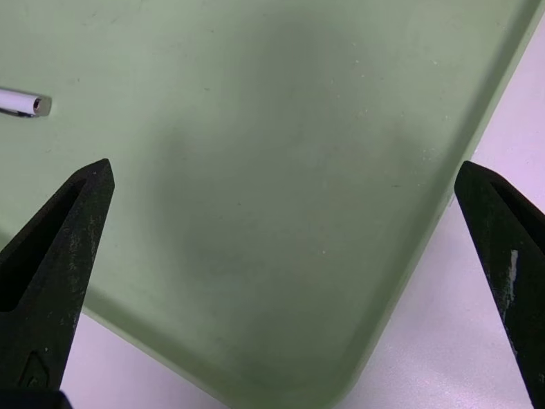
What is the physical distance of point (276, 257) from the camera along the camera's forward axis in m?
0.190

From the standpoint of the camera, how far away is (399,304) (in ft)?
0.602

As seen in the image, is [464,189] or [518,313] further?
[464,189]

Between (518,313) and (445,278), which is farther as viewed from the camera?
(445,278)

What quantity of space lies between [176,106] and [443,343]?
151 millimetres

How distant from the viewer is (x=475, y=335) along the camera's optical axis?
17.9cm

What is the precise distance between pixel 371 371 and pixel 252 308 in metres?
0.053

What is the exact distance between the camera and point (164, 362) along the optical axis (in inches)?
7.34

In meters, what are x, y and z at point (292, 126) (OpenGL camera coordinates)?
(0.009, 0.034, -0.196)

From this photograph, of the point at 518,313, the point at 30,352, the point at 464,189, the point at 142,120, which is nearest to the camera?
the point at 30,352

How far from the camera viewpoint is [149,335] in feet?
0.629

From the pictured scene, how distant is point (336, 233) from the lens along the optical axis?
0.188 meters

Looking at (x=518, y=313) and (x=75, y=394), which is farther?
(x=75, y=394)

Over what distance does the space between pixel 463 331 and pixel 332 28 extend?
0.137 m

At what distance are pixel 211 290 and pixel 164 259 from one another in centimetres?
2.5

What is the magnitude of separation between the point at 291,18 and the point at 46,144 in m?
0.130

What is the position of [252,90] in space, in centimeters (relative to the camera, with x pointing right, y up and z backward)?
(-0.9, 5.1, -20.0)

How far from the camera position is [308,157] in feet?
0.634

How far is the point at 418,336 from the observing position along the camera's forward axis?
0.181m

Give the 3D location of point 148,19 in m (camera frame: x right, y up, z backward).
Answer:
(-0.060, 0.089, -0.210)

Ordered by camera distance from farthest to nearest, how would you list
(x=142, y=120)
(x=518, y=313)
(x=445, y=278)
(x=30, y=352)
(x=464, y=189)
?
(x=142, y=120)
(x=445, y=278)
(x=464, y=189)
(x=518, y=313)
(x=30, y=352)

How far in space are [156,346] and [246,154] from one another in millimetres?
91

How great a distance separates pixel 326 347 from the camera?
18.3 centimetres
